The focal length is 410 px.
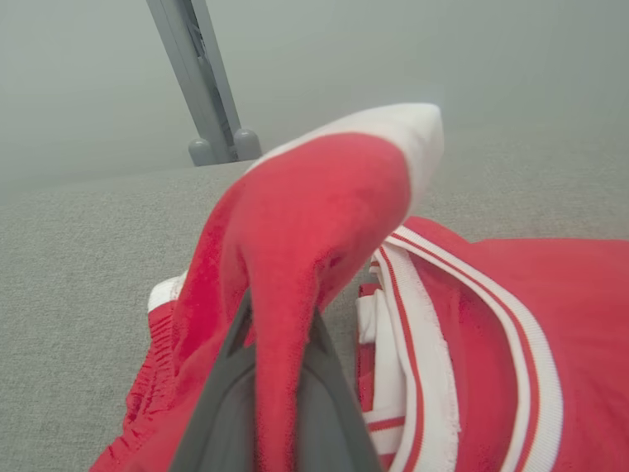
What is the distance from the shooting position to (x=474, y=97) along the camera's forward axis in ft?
1.974

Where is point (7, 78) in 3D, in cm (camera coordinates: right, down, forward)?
(-45.3, -23.3, 55.0)

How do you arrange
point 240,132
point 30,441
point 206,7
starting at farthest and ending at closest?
point 240,132 → point 206,7 → point 30,441

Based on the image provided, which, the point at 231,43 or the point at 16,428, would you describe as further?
the point at 231,43

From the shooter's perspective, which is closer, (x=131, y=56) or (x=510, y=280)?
(x=510, y=280)

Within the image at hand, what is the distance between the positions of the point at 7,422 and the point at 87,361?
49 millimetres

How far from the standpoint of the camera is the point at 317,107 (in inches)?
24.17

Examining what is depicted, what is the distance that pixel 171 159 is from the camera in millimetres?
661

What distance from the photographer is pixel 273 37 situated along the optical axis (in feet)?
1.759

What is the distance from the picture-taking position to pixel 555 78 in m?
0.578

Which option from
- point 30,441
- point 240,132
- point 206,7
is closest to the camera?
point 30,441

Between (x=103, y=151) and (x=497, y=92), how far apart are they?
2.005 ft

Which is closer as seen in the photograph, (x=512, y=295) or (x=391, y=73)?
(x=512, y=295)

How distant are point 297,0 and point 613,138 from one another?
0.371 meters

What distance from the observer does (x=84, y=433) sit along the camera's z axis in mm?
199

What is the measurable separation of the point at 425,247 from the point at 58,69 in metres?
0.585

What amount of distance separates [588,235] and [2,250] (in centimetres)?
43.5

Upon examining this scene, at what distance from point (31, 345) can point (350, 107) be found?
1.669ft

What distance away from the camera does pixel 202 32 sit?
0.529 meters

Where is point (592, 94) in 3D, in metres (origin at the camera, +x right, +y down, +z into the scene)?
(0.384, -0.196, 0.595)

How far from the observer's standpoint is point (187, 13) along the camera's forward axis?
1.692 ft

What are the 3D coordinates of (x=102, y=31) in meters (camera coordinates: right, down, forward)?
(-0.283, -0.273, 0.511)

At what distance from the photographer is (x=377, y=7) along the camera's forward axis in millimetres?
511
